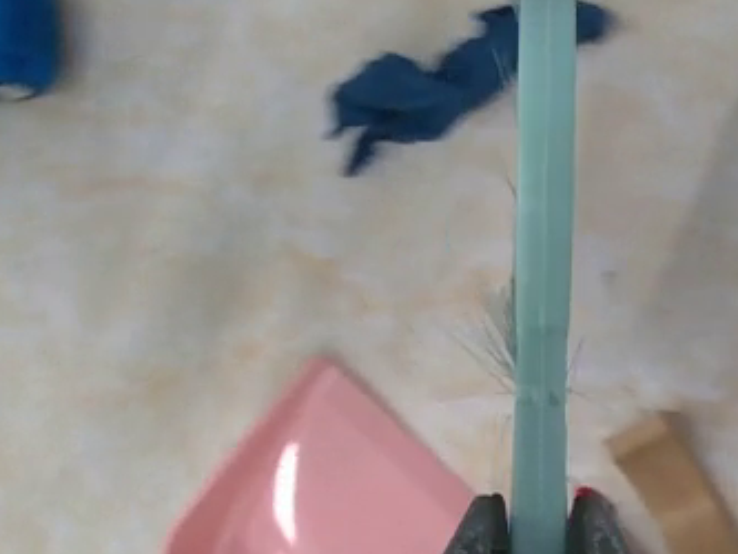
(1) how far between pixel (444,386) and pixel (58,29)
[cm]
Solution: 26.8
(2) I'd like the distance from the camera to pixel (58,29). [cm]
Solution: 52.2
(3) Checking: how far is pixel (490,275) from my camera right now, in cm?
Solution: 40.3
